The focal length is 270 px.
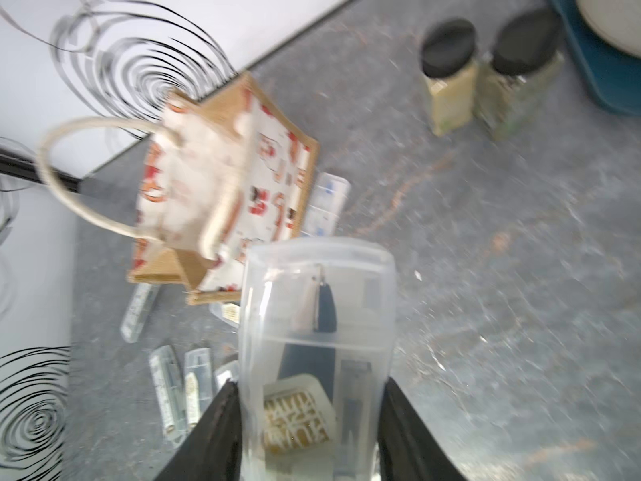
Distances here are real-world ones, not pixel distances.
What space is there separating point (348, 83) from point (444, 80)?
0.576 ft

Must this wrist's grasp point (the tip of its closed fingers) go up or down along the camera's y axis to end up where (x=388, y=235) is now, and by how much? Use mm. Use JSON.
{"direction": "up", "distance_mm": 56}

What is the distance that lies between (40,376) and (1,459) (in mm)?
141

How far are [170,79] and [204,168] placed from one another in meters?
0.299

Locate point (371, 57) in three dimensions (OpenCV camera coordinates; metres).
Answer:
(0.068, -0.235, 0.375)

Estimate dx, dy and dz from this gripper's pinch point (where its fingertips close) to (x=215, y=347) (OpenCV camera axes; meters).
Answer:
(-0.163, 0.107, 0.322)

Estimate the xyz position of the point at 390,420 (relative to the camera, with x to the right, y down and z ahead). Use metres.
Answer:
(0.020, 0.049, 0.081)

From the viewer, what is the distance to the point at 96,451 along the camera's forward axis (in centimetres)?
50.0

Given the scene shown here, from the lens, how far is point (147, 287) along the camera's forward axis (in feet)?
1.564

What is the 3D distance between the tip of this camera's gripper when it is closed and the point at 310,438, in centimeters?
1.6

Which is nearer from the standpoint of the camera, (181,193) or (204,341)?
(181,193)

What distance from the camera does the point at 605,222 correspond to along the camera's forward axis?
9.92 inches

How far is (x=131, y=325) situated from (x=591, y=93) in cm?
69.9

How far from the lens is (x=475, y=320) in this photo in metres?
0.281

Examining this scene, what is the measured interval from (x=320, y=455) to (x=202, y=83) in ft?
2.049

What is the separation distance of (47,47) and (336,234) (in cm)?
56.6

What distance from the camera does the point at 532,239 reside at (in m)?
0.272

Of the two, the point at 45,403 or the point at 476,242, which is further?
the point at 45,403

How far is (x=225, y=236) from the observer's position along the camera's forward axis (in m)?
0.248

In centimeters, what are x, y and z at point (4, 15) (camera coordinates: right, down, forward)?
(-47.6, -31.5, 38.0)

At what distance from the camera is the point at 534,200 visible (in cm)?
27.5

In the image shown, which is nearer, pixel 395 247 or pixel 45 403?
pixel 395 247

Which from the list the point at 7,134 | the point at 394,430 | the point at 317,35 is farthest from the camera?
the point at 7,134

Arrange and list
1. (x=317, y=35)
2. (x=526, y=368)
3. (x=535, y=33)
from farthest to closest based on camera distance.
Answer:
(x=317, y=35) → (x=526, y=368) → (x=535, y=33)

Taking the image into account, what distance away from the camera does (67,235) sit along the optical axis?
686 mm

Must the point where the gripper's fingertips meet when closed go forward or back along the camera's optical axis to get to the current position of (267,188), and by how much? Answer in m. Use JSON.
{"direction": "forward", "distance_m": 0.206}

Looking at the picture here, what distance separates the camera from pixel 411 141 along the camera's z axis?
33.5cm
